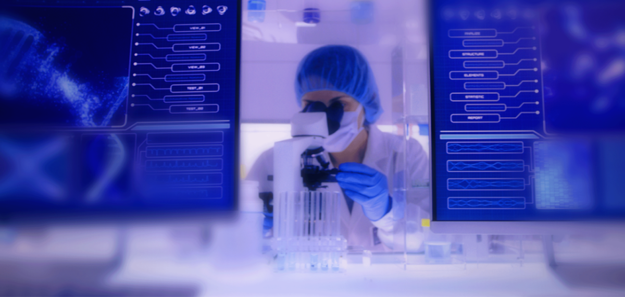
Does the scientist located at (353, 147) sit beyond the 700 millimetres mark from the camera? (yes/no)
Yes
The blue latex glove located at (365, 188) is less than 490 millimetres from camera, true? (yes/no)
No
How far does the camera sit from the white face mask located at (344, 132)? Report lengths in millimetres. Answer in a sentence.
In camera coordinates, the white face mask located at (344, 132) has a depth of 1160 millimetres.
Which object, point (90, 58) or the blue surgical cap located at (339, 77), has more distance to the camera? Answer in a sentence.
Measured from the camera, the farther of point (90, 58) and the blue surgical cap located at (339, 77) is the blue surgical cap located at (339, 77).
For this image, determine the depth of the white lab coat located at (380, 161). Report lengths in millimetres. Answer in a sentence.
Measured from the camera, the white lab coat located at (380, 161) is 1175 millimetres away.
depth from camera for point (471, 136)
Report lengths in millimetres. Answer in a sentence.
Point (471, 136) is at a depth of 735 millimetres.
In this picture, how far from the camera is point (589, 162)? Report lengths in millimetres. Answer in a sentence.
The range from the camera to point (589, 162) is 731 millimetres.
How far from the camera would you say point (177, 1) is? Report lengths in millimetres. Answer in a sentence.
Seen from the camera, point (177, 1) lies at a depth of 769 millimetres.
